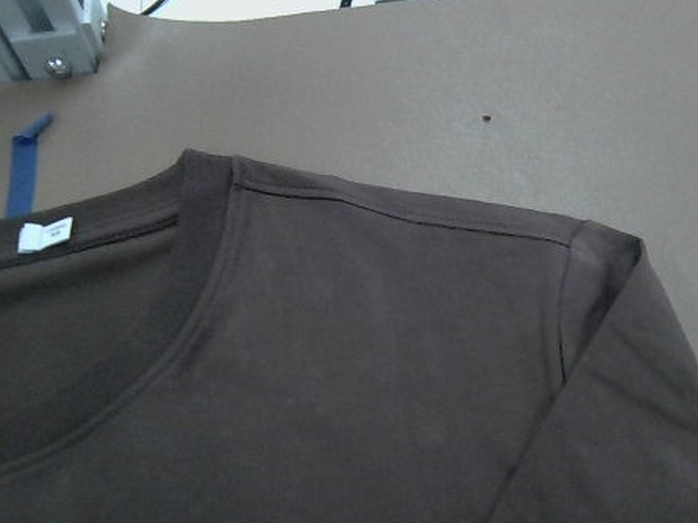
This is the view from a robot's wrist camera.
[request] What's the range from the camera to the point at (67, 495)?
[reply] It's 22.5 cm away.
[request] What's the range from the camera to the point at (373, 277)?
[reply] It's 25.8 cm away.
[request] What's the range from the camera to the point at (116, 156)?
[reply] It's 29.6 cm away.
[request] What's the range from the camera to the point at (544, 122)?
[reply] It's 29.2 cm away.
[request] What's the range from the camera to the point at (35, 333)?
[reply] It's 25.5 cm away.
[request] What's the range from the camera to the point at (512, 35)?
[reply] It's 32.0 cm away.
